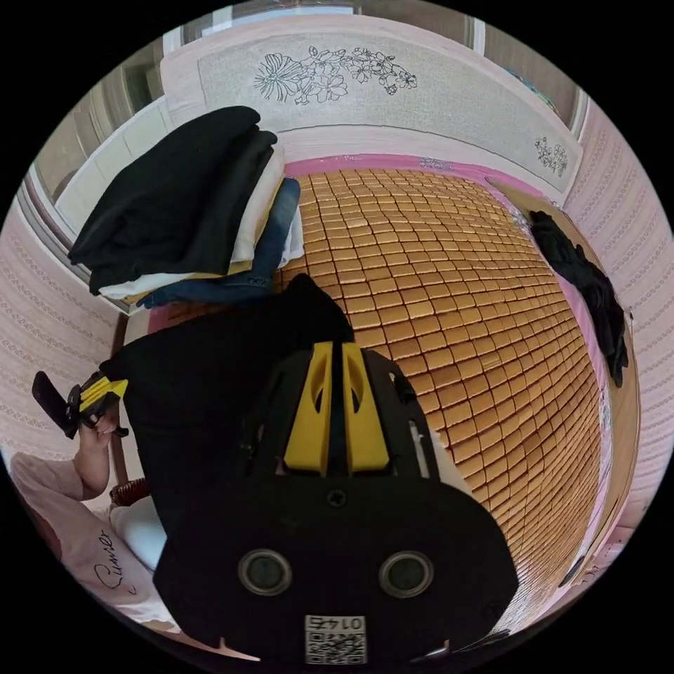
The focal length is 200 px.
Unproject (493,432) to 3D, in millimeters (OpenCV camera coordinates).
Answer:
(194, 109, 186)

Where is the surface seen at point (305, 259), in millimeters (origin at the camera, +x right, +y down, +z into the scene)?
(-48, -129, 279)

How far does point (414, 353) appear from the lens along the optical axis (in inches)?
8.84

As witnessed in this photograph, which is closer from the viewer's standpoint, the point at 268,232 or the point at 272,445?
the point at 272,445

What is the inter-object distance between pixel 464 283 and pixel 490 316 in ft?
0.21

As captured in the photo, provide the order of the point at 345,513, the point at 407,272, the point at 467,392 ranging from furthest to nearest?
the point at 407,272
the point at 467,392
the point at 345,513

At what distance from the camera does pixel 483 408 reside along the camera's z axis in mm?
197

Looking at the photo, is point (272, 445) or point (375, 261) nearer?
point (272, 445)

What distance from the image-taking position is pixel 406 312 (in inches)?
9.58

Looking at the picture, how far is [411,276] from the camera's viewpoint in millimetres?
264

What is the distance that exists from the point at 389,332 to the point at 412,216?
25.9 cm

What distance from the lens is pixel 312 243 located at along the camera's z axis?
0.953 feet

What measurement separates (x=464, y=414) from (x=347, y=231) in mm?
320

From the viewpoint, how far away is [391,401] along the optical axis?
0.08 metres

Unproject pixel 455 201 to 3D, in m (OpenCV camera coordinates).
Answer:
(0.287, -0.350, 0.353)

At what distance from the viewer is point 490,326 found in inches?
9.32

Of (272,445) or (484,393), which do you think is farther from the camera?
(484,393)

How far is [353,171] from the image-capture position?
15.50 inches

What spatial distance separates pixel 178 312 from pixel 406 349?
1.113 ft

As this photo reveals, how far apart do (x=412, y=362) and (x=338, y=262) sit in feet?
0.57

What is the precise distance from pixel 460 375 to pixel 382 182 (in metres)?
0.45

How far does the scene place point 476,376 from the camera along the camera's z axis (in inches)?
8.34

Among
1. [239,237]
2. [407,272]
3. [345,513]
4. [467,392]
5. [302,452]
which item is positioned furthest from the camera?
[407,272]
